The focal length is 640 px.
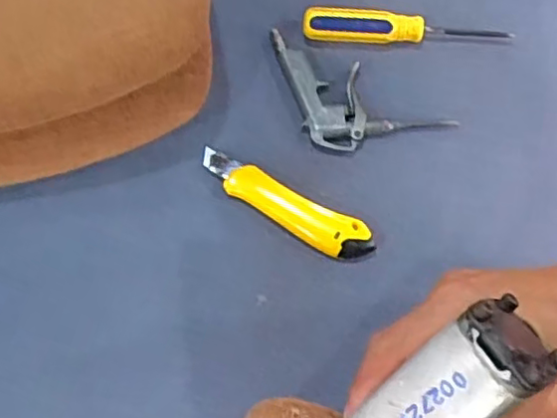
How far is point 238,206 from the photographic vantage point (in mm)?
563

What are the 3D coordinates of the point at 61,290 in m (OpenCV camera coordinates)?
(-0.183, 0.068, 0.541)

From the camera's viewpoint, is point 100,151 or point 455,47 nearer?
point 100,151

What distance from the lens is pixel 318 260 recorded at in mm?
548

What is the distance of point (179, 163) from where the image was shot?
57.9 cm

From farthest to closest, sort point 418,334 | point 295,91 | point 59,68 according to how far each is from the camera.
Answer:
point 295,91 > point 59,68 > point 418,334

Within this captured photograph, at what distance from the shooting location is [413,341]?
31.0 cm

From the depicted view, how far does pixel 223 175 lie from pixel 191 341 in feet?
0.484

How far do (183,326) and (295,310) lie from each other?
0.095 m

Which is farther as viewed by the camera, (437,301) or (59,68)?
(59,68)

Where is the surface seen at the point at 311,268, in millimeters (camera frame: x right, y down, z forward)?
(28, 51, 547)

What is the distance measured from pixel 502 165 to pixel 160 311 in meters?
0.337

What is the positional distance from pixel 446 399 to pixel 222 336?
0.946 feet

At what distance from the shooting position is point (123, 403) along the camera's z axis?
52.1 centimetres

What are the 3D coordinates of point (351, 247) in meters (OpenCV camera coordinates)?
(0.062, 0.033, 0.546)

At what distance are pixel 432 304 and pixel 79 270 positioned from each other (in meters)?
0.335

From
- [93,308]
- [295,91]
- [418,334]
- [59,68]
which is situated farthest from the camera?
[295,91]

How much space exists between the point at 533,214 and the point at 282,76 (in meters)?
0.265

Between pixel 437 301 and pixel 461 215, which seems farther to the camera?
pixel 461 215

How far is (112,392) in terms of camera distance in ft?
1.718

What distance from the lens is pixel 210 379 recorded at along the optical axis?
20.53 inches

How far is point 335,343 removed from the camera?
0.524 metres

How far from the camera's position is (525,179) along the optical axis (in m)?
0.592
